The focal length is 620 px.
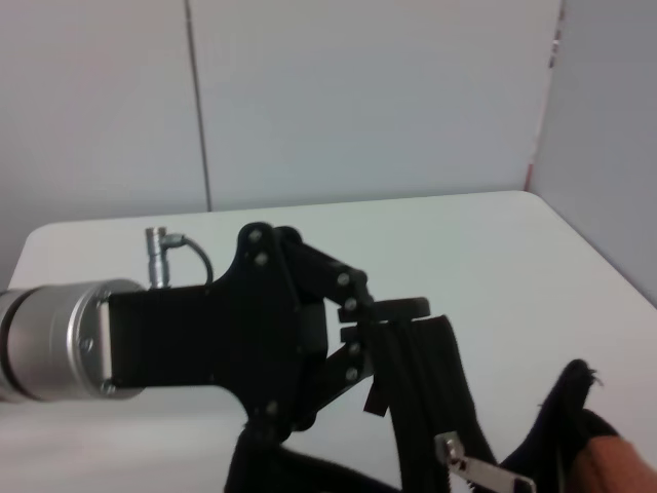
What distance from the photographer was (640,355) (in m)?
0.499

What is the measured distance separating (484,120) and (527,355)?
308 millimetres

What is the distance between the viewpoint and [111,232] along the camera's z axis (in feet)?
2.065

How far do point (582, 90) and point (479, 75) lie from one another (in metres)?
0.105

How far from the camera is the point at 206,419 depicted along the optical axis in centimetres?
43.0

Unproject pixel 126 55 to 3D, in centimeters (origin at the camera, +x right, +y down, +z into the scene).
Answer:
(-19.5, -18.0, 58.7)

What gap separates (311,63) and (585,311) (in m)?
0.349

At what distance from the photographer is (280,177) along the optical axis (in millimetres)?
685

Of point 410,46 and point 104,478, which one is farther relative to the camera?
point 410,46

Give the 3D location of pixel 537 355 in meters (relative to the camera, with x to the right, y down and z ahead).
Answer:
(0.158, 0.084, 0.490)

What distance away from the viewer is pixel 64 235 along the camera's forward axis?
0.619 meters

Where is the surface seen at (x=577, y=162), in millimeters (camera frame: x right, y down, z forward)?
(258, -91, 669)

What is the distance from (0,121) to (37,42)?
0.285ft

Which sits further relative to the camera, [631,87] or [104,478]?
[631,87]

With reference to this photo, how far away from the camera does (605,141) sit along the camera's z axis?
623mm

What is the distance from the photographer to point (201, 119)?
62.9 cm

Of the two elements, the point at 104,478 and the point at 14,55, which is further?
the point at 14,55

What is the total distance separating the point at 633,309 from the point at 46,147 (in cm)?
57.1

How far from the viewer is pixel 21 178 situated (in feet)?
2.067

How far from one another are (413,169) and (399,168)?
16mm

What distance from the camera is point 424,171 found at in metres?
0.717
